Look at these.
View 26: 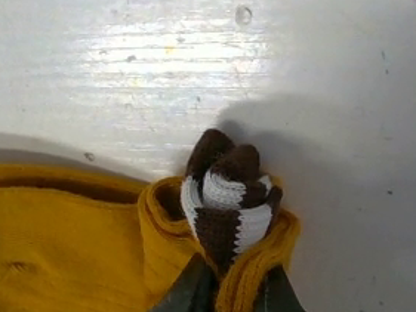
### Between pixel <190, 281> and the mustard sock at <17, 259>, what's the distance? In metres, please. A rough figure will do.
0.09 m

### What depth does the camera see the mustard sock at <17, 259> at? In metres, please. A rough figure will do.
0.18 m

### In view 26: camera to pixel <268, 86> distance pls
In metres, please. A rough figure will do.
0.14 m

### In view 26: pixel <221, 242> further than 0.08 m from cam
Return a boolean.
True

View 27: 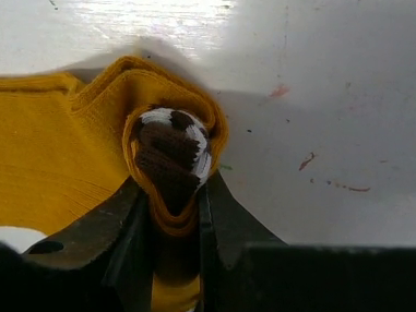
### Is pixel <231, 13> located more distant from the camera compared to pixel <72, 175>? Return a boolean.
False

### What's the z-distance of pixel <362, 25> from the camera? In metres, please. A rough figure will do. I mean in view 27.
0.11 m

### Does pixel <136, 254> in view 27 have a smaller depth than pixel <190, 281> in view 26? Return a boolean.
True

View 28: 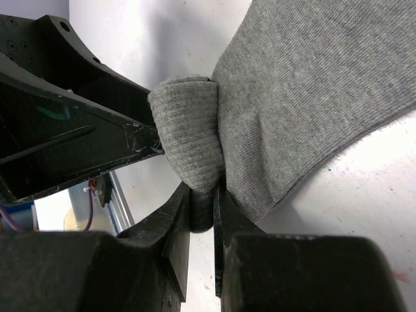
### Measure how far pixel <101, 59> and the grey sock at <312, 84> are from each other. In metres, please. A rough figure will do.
0.32 m

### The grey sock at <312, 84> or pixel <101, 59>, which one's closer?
The grey sock at <312, 84>

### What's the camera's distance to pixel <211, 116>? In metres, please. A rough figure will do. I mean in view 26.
0.15 m

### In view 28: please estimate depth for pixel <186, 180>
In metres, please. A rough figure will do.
0.13 m

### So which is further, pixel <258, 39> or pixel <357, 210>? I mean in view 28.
Pixel <258, 39>

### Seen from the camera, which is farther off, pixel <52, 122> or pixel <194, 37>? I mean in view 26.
Pixel <52, 122>

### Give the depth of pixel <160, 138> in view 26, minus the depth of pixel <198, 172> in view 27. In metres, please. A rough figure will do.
0.03 m

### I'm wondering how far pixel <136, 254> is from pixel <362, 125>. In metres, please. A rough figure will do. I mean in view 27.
0.08 m

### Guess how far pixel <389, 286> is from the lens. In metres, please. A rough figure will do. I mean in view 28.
0.03 m

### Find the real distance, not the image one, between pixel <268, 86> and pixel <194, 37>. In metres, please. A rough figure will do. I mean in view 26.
0.02 m

